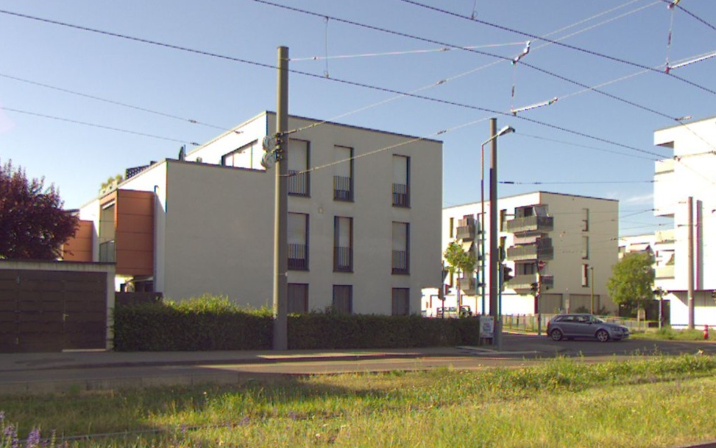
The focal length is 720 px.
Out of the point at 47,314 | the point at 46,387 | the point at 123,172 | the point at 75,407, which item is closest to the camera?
the point at 75,407

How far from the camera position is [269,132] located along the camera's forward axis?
24.5 m

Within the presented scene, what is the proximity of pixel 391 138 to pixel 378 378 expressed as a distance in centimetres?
2085

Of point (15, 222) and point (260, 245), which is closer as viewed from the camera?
point (15, 222)

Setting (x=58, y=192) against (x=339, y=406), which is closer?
(x=339, y=406)

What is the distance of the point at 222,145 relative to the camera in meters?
32.8

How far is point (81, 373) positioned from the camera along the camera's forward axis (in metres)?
13.9

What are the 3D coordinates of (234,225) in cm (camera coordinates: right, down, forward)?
(-488, 7, 2814)

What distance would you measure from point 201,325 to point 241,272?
5567 mm

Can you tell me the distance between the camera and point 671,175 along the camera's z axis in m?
63.8

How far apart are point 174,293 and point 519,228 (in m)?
57.6

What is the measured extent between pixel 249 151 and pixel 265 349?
11.3 meters

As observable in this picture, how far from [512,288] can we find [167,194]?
58282 mm

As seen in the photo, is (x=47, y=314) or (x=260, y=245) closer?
(x=47, y=314)

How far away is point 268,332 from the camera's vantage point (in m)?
24.5

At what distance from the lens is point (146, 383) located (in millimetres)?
12217

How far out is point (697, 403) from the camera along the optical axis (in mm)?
8611

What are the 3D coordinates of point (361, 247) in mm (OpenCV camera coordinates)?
(99, 1001, 31846)

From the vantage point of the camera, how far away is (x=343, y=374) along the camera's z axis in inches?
546

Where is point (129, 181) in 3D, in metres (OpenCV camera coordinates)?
(-9.74, -1.75, 30.25)

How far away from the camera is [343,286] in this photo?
103ft

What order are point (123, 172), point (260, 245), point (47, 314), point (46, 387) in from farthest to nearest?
point (123, 172), point (260, 245), point (47, 314), point (46, 387)

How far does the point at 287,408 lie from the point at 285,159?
2081 cm
